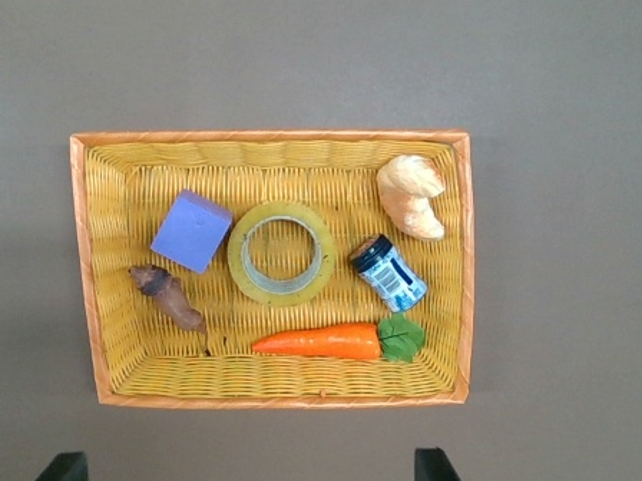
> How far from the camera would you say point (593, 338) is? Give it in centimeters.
It's roughly 65.4 centimeters from the lens.
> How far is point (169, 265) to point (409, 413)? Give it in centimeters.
It's about 32.6 centimeters.
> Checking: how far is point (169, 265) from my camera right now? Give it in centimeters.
The depth is 60.5 centimeters.
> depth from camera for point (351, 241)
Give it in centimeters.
It's roughly 61.8 centimeters from the lens.
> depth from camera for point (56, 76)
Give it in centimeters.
Roughly 58.1 centimeters from the viewpoint.
